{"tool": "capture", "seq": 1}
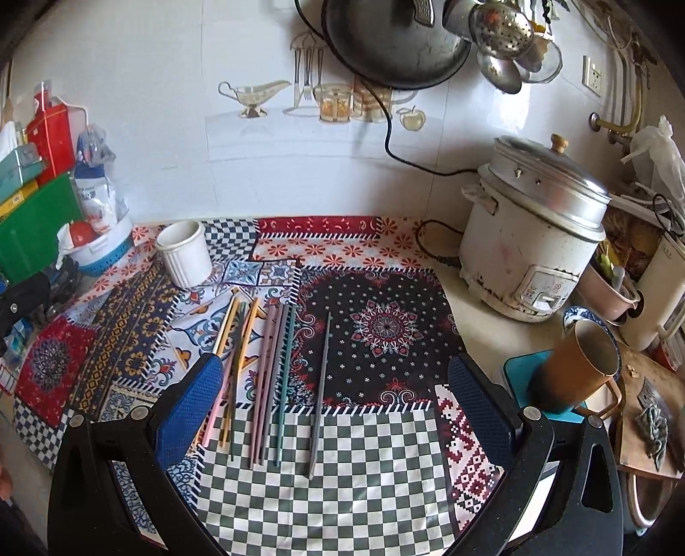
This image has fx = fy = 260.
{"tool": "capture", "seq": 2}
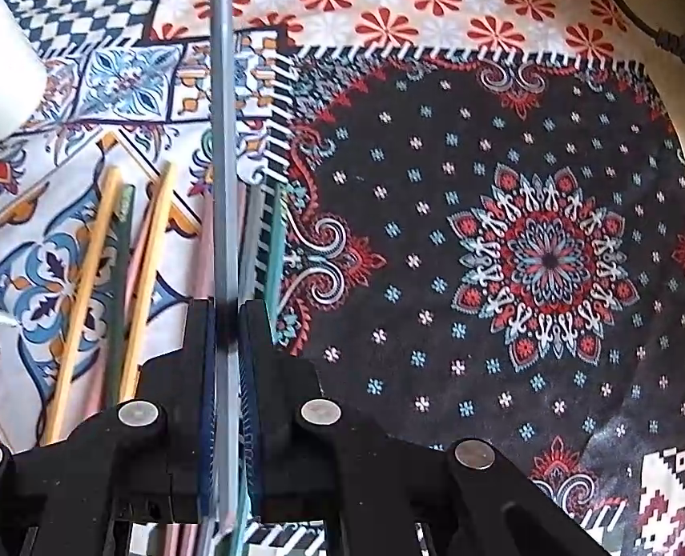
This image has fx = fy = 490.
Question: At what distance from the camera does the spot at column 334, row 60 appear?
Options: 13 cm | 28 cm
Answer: 28 cm

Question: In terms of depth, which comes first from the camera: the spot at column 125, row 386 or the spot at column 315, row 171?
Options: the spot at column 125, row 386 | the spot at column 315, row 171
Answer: the spot at column 125, row 386

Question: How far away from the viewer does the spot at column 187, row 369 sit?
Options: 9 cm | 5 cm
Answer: 9 cm

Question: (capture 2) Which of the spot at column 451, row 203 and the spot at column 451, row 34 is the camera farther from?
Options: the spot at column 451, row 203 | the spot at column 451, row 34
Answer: the spot at column 451, row 34

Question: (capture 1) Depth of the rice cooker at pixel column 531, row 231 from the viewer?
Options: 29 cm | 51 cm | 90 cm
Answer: 29 cm

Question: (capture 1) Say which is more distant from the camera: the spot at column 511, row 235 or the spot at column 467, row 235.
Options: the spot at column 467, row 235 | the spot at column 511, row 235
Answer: the spot at column 467, row 235

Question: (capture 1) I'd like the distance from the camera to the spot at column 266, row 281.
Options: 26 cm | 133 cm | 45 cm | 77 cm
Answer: 45 cm

